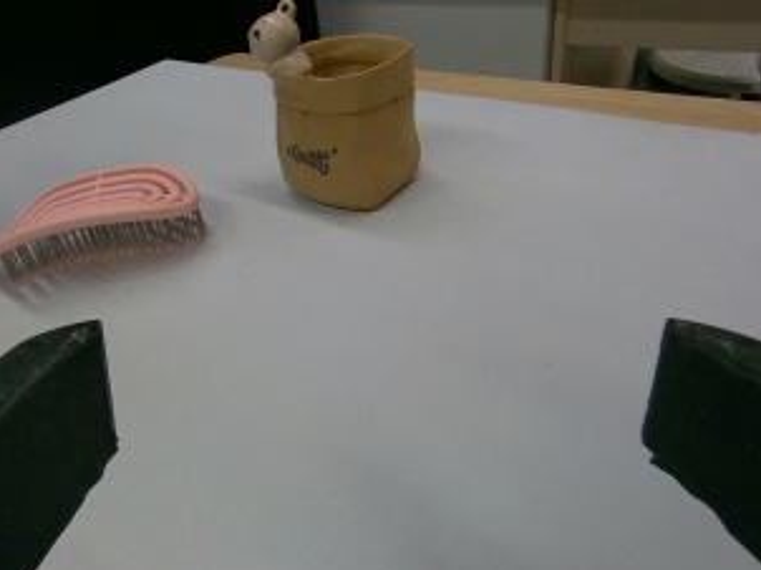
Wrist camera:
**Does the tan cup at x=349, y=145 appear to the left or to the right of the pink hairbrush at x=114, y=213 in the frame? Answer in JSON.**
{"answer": "right"}

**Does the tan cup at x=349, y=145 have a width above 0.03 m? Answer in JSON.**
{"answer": true}

